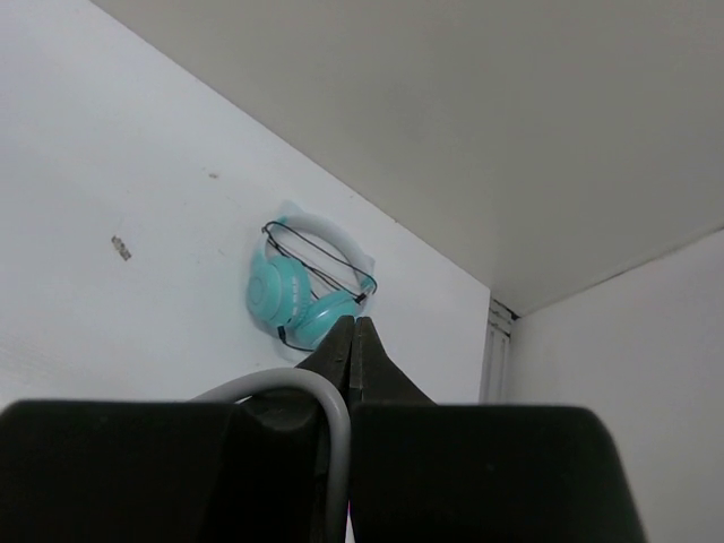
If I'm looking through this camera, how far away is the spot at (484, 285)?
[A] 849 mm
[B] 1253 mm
A
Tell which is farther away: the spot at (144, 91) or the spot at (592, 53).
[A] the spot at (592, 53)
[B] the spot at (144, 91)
B
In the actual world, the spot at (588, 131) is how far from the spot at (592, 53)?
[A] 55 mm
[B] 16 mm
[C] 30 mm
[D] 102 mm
D
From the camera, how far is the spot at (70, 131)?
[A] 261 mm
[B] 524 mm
B
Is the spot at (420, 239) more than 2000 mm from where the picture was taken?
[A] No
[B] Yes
A
